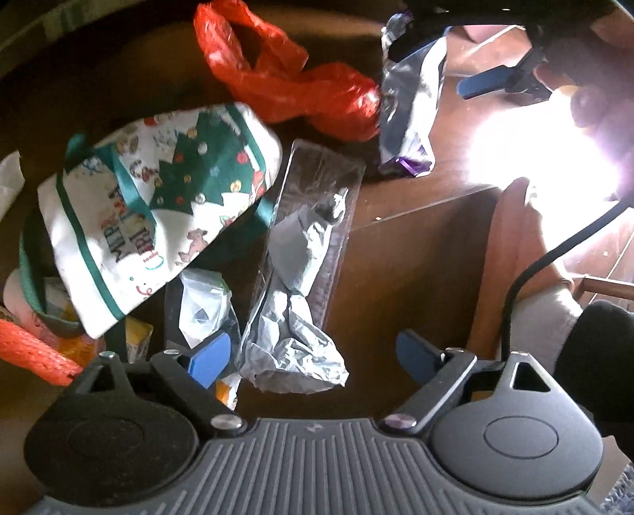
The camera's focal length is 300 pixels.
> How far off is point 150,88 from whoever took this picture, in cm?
19.1 centimetres
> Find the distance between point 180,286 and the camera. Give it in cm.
19.2 centimetres
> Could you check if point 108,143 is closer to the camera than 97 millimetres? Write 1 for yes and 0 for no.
0
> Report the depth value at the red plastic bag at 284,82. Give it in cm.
18.1 centimetres
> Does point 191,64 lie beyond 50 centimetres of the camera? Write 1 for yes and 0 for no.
0
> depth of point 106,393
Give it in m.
0.059 metres
